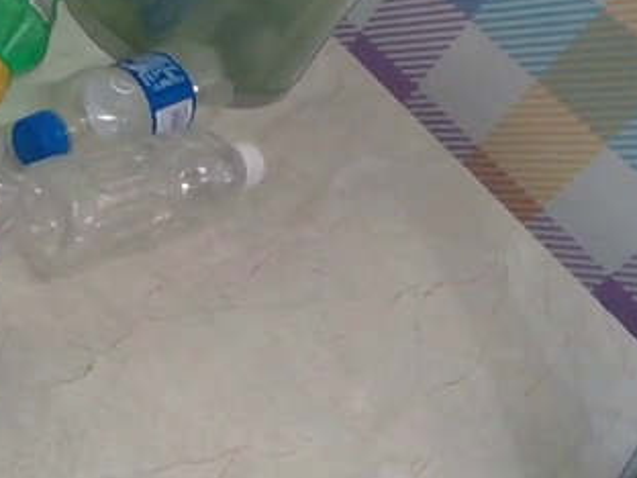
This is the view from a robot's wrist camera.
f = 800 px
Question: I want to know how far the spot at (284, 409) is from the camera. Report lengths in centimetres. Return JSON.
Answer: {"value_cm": 44.1}

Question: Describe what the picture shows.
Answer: Empty clear plastic bottles lie on a beige, marble-patterned surface beside a translucent green container, with a green object at the top left and a colourful checked pattern at the top right.

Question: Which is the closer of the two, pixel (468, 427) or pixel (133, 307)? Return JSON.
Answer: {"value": "pixel (133, 307)"}

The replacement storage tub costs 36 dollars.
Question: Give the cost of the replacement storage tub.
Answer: 36 dollars

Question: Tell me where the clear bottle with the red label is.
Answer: The clear bottle's label is blue, not red, and it lies at the upper left just below the green container.

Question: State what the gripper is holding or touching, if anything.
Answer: No gripper is visible in the photo, and nothing is seen being held.

